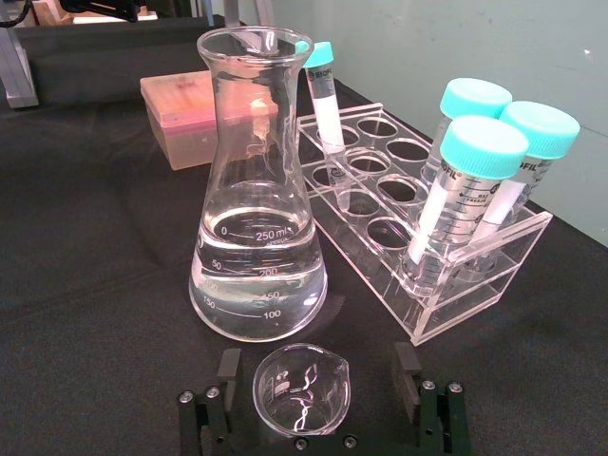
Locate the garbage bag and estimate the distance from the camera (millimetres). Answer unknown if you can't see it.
unknown
Where in the image do you see the conical flask, and how far from the camera (in millimetres)? Answer unknown if you can't see it.
(x=256, y=256), 185 millimeters
